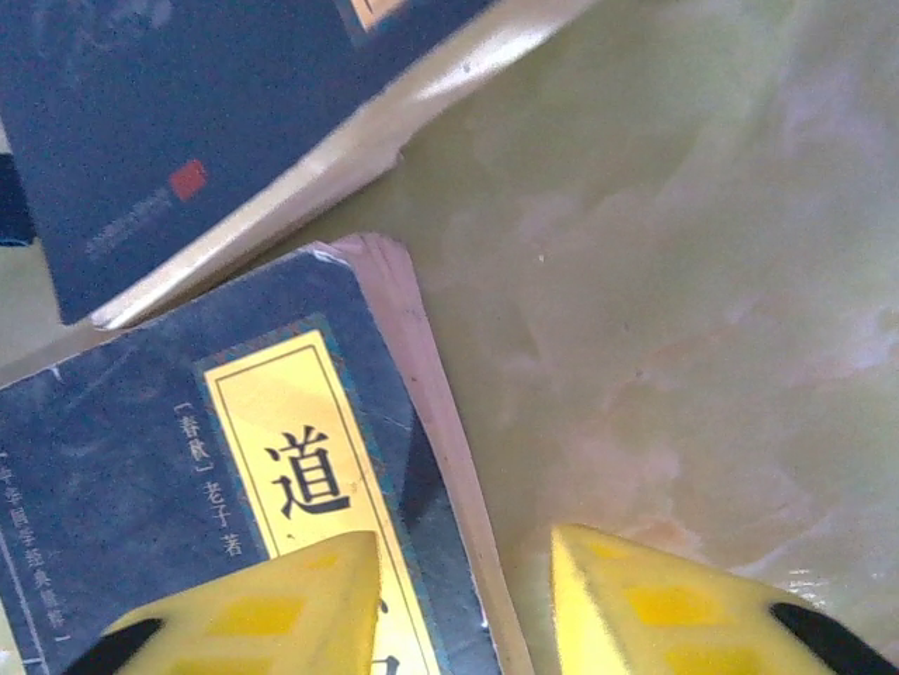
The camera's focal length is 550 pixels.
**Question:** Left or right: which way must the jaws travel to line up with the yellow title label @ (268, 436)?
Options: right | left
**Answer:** left

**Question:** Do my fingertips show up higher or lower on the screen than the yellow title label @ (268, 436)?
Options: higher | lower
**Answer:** lower

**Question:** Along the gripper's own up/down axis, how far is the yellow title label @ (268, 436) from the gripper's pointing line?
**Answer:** Up by 1.3cm.

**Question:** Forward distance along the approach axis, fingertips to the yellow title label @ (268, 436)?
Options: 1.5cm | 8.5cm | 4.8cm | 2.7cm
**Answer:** 1.5cm

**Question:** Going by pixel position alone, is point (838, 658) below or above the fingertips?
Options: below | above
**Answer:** below

